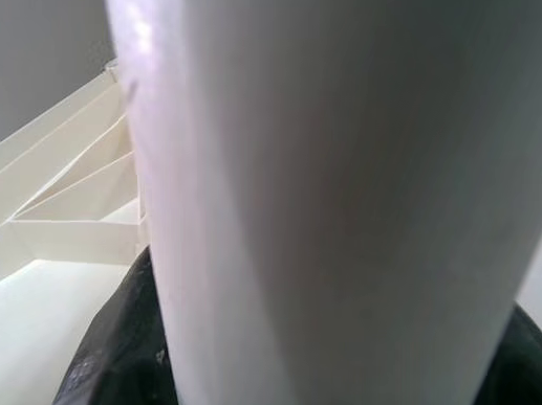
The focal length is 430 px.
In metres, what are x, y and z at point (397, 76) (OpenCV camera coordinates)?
(0.013, -0.013, 0.044)

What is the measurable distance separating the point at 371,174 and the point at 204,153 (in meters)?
0.019

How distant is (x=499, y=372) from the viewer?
67mm

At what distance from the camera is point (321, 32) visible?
4.2 cm

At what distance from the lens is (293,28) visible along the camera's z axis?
0.136ft

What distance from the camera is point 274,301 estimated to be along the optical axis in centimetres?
5.6

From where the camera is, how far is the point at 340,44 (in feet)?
0.138

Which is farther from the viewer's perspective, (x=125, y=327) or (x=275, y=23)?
(x=125, y=327)

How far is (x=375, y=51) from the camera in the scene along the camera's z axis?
0.042m

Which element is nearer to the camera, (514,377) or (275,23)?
(275,23)

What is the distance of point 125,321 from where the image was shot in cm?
6.3

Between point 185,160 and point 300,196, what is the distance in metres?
0.015

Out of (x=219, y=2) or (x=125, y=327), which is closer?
(x=219, y=2)

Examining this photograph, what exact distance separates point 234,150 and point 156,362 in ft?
0.112

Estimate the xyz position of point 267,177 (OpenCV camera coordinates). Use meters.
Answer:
(0.000, -0.003, 0.049)

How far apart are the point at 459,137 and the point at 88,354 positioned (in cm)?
5.7

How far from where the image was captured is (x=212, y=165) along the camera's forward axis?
0.051 meters

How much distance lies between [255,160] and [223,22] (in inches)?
0.62

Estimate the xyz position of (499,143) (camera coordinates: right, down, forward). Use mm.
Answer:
(27, -7, 51)

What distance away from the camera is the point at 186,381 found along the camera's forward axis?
0.204 feet
